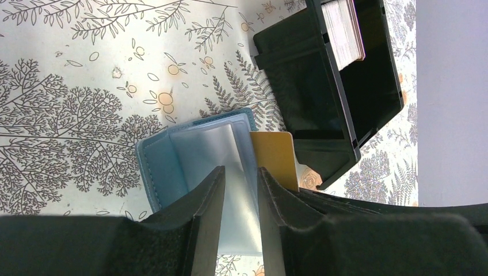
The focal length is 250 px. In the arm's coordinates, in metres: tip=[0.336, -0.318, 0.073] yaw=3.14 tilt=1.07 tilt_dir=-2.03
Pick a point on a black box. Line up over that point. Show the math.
Black box: pixel (368, 80)
Going straight down, the gripper lands at: (240, 171)
Error right in the picture ~ 0.192 m
Error up in the picture ~ 0.091 m
Picture right, in the arm's axes = (cos(yaw), sin(yaw)) = (cos(3.14), sin(3.14)) = (-1.000, 0.002)
Picture up, in the arm's axes = (-sin(yaw), cos(yaw)) = (-0.002, -1.000)
Move = error right * picture right + error up * picture up = 0.192 * (-1.000, 0.002) + 0.091 * (-0.002, -1.000) = (-0.192, -0.091) m
New position = tip + move = (0.336, -0.318) + (-0.192, -0.091) = (0.144, -0.409) m
Length of the move = sqrt((-0.192)**2 + (-0.091)**2) = 0.212 m
Lined up before moving (within 0.02 m)? 0.212 >= 0.02, so no
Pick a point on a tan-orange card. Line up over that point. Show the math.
Tan-orange card: pixel (276, 155)
Going straight down, the gripper lands at: (240, 171)
Error right in the picture ~ 0.017 m
Error up in the picture ~ 0.010 m
Picture right, in the arm's axes = (cos(yaw), sin(yaw)) = (cos(3.14), sin(3.14)) = (-1.000, 0.002)
Picture up, in the arm's axes = (-sin(yaw), cos(yaw)) = (-0.002, -1.000)
Move = error right * picture right + error up * picture up = 0.017 * (-1.000, 0.002) + 0.010 * (-0.002, -1.000) = (-0.017, -0.010) m
New position = tip + move = (0.336, -0.318) + (-0.017, -0.010) = (0.319, -0.328) m
Length of the move = sqrt((-0.017)**2 + (-0.010)**2) = 0.01972 m
Lined up before moving (within 0.02 m)? 0.01972 < 0.02, so yes
